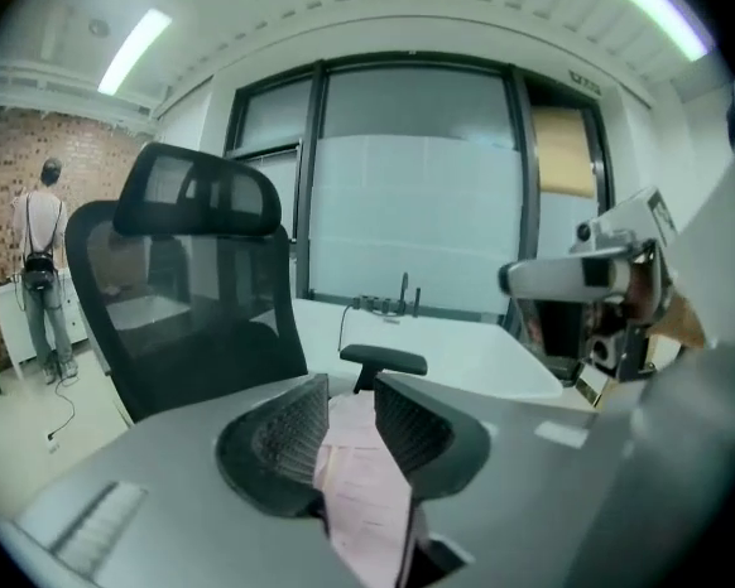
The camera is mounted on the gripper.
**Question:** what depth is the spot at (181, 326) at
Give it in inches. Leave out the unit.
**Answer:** 10.3

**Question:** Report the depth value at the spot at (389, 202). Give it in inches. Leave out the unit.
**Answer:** 48.5

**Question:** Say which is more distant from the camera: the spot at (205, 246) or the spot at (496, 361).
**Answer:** spot at (496, 361)

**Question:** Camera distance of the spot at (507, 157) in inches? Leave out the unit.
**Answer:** 39.3

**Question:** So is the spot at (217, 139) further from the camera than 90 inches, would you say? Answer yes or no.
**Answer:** no

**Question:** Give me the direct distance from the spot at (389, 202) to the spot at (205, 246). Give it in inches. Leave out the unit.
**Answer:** 46.3

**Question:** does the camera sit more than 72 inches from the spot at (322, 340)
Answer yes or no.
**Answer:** no

